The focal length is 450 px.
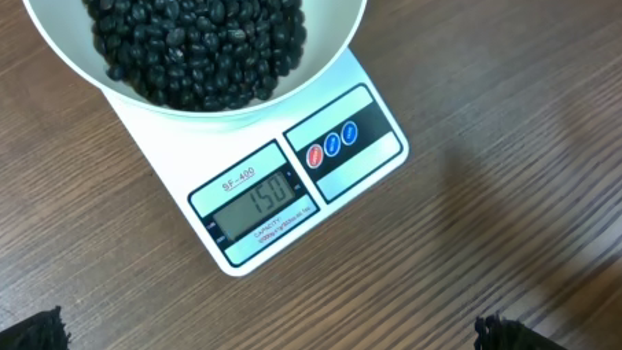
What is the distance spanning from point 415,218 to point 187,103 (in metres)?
0.177

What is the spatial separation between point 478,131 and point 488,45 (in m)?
0.070

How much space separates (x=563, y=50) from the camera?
37.1 cm

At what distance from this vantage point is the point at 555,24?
14.68 inches

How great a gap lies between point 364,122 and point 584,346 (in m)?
0.234

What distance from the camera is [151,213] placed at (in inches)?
11.16

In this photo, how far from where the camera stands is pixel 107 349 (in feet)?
0.874

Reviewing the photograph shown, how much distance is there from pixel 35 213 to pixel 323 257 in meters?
0.188

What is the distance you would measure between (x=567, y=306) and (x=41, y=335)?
1.178 ft

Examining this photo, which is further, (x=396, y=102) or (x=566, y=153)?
(x=566, y=153)

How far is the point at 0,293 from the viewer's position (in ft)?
0.844

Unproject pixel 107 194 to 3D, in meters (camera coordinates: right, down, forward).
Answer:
(-0.131, 0.012, 0.279)

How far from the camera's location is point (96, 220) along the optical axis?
27.5 cm

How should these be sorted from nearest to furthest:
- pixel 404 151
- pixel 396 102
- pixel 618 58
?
pixel 404 151
pixel 396 102
pixel 618 58

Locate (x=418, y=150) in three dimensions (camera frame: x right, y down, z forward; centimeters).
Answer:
(7.8, -1.8, 33.1)

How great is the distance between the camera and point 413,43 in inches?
13.49

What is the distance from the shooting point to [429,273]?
31.9 cm

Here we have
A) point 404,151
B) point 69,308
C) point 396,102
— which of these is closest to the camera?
point 69,308

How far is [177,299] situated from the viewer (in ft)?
0.917

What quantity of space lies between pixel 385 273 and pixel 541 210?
13.4 centimetres

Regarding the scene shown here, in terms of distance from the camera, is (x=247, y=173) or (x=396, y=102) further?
(x=396, y=102)

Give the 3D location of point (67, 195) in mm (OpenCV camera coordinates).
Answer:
(-155, 13, 274)

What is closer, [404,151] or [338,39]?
[338,39]
